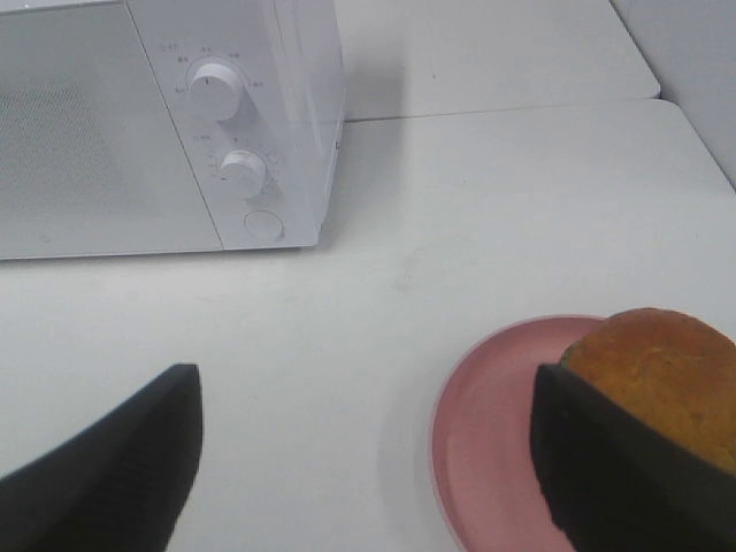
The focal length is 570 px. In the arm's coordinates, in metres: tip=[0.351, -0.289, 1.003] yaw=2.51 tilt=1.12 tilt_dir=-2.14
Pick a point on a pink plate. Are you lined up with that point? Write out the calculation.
Pink plate: at (495, 437)
Where the gripper would land if lowered vertically: below the picture
Offset right in the picture ≈ 0.059 m
Offset up in the picture ≈ 0.114 m
Picture right, in the arm's axes = (cos(yaw), sin(yaw)) = (cos(2.51), sin(2.51)) = (-0.807, 0.590)
Picture up, in the arm's axes = (-sin(yaw), cos(yaw)) = (-0.590, -0.807)
Move = offset right × picture right + offset up × picture up = 0.059 × (-0.807, 0.590) + 0.114 × (-0.590, -0.807) = (-0.115, -0.057) m
New position = tip + move = (0.351, -0.289) + (-0.115, -0.057) = (0.236, -0.346) m
Length of the move = √((-0.115)² + (-0.057)²) = 0.128 m
Lined up (within 0.02 m)? 0.128 ≥ 0.02, so no
